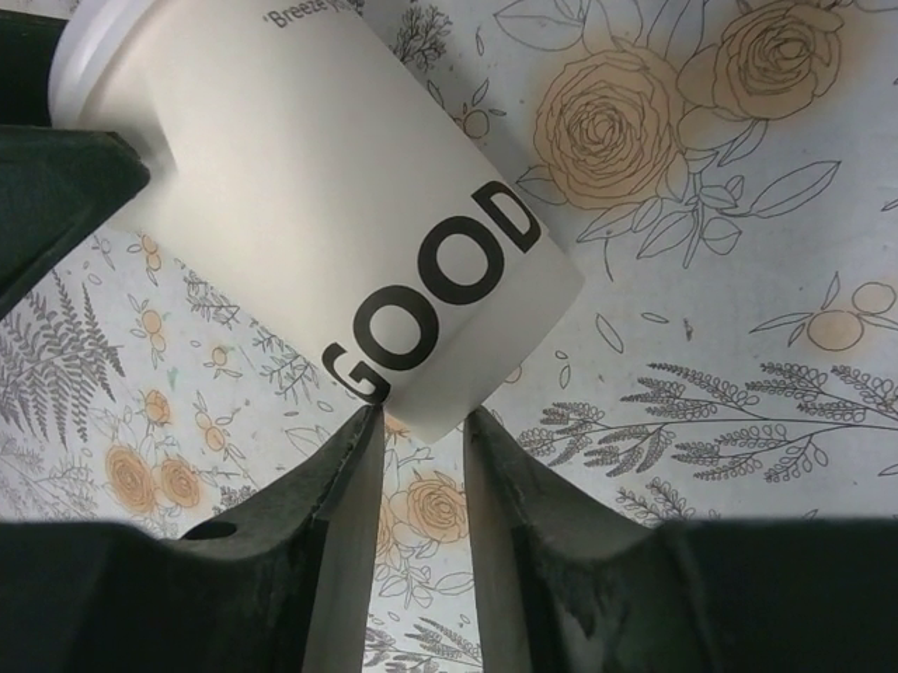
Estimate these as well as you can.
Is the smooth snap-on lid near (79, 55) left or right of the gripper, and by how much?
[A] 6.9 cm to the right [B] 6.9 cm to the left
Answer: B
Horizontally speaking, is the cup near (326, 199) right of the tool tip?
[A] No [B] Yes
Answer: A
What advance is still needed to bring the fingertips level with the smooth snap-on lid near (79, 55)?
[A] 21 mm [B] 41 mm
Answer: B
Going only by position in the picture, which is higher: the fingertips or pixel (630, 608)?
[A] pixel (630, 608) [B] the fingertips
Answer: B
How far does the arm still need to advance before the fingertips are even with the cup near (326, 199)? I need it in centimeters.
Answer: 2.4 cm
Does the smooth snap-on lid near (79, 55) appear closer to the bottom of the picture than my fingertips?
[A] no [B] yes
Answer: A
